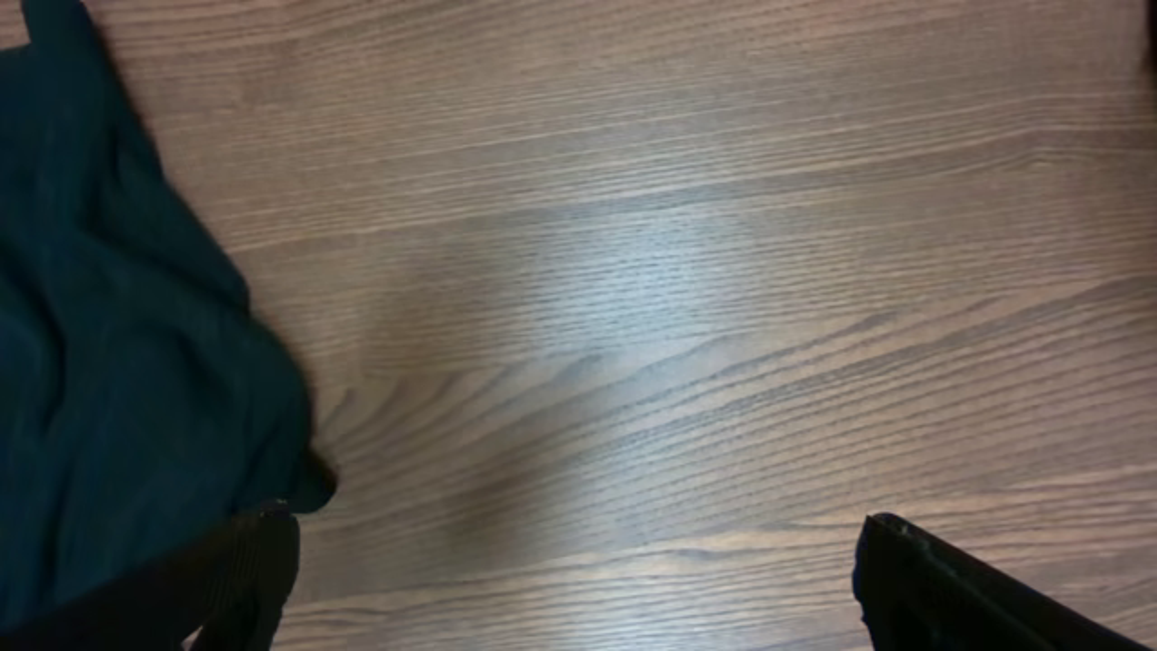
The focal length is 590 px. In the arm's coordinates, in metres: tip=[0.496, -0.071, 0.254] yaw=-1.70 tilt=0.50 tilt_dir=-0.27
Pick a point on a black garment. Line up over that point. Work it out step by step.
Black garment: pixel (154, 398)
Where the gripper would land: (545, 399)
Error right in the image ≈ -0.209 m
Error up in the image ≈ 0.001 m
Image right, in the arm's axes = (cos(yaw), sin(yaw)) = (cos(-1.70), sin(-1.70)) = (-0.129, -0.992)
Image up, in the arm's axes = (-sin(yaw), cos(yaw)) = (0.992, -0.129)
Move = error right × image right + error up × image up = -0.209 × (-0.129, -0.992) + 0.001 × (0.992, -0.129) = (0.028, 0.207) m
New position = tip + move = (0.496, -0.071) + (0.028, 0.207) = (0.524, 0.136) m
Length of the move = √(0.028² + 0.207²) = 0.209 m
Lined up to begin with (within 0.02 m)? 0.209 ≥ 0.02, so no
